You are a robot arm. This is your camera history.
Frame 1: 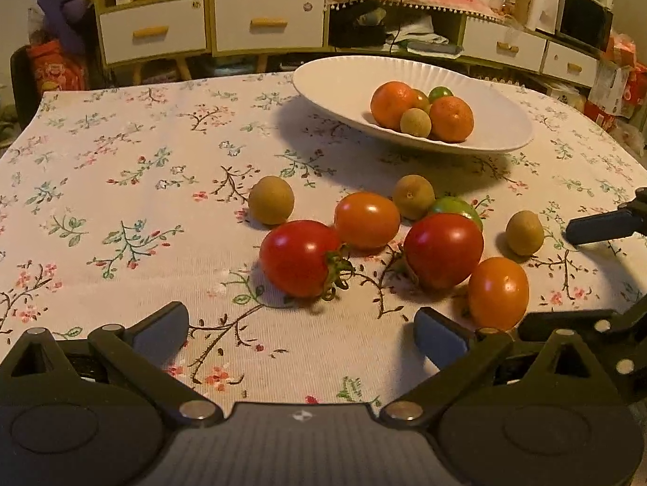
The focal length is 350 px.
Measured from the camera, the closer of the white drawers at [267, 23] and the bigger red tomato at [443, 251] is the bigger red tomato.
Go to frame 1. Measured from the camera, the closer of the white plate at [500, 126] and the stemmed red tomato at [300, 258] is the stemmed red tomato.
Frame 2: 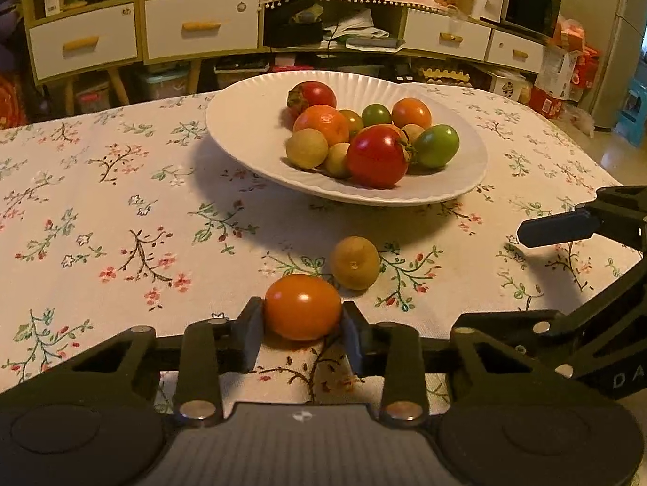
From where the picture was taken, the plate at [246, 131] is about 25 cm away.
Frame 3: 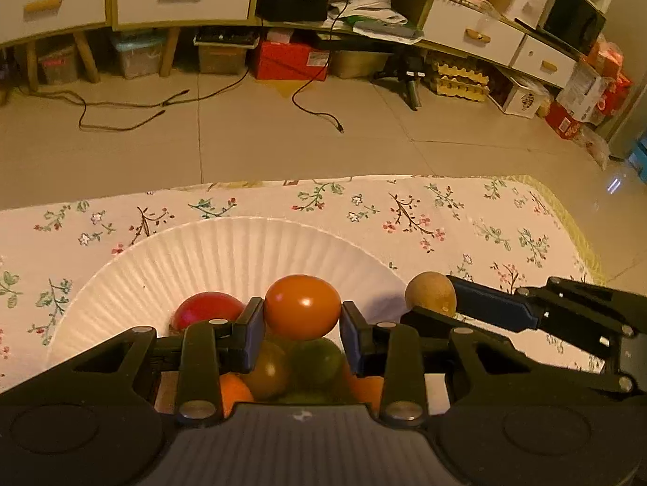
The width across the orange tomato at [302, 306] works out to 3 cm.
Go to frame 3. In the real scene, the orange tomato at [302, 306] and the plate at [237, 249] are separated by 7 cm, point to point.
